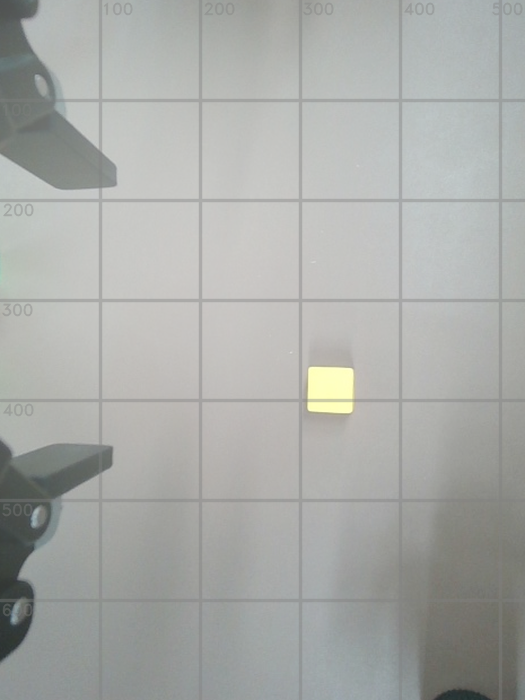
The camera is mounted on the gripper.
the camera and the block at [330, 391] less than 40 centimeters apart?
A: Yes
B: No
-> B: No
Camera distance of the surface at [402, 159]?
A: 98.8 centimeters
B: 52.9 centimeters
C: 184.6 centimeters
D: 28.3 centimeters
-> B: 52.9 centimeters
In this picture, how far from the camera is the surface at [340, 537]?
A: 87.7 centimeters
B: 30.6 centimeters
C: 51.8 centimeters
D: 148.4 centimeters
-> C: 51.8 centimeters
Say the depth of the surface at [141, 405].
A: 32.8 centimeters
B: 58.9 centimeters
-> B: 58.9 centimeters
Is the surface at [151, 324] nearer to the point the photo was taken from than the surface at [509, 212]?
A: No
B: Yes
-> A: No
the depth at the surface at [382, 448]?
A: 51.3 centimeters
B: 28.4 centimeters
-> A: 51.3 centimeters
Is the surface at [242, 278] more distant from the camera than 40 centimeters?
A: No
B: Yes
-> B: Yes
